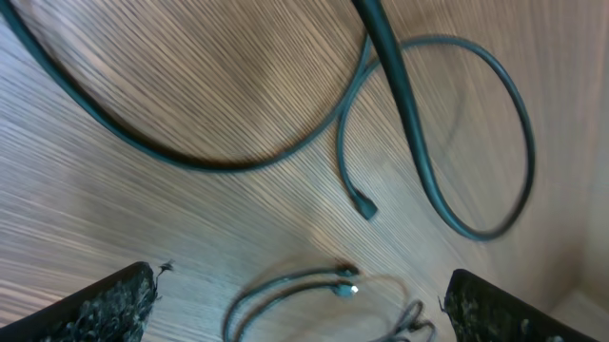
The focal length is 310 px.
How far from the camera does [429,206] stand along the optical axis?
1.104 feet

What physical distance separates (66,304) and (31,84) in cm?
12.1

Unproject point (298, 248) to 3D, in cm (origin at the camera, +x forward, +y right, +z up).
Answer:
(26.9, -0.6, -6.7)

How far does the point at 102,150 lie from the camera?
0.162m

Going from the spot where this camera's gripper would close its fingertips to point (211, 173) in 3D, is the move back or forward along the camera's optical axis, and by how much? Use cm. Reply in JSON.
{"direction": "forward", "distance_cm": 10.2}

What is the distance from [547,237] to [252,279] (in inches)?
23.84

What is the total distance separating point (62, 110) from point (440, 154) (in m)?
0.291

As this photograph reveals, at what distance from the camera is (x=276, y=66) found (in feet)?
0.602

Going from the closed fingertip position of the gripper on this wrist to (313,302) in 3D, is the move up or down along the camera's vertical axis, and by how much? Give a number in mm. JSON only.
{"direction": "down", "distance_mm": 102}

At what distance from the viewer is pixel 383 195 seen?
28.8 centimetres

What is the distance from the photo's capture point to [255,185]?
0.714ft

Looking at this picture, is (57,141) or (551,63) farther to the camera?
(551,63)

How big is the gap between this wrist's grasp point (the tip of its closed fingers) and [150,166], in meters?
0.126

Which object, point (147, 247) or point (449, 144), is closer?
point (147, 247)

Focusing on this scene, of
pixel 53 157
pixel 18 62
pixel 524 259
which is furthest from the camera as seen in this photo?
pixel 524 259

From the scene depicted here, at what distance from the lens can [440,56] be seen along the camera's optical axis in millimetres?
240

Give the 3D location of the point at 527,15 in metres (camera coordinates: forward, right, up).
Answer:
(0.264, 0.193, 0.136)

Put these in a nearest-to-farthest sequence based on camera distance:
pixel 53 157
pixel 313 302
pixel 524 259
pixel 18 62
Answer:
1. pixel 18 62
2. pixel 53 157
3. pixel 313 302
4. pixel 524 259

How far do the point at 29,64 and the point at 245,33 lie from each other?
98 mm

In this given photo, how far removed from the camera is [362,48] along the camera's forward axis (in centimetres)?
20.5

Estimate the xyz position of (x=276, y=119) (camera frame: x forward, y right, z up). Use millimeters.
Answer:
(200, -19, 34)

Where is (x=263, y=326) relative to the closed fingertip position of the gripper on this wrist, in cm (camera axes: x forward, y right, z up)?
(20.5, -4.0, -11.7)

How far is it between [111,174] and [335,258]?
208mm

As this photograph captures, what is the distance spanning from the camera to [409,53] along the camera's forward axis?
0.225 m

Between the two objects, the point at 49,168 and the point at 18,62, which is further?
the point at 49,168

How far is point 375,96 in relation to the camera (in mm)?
229

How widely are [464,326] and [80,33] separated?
0.185 m
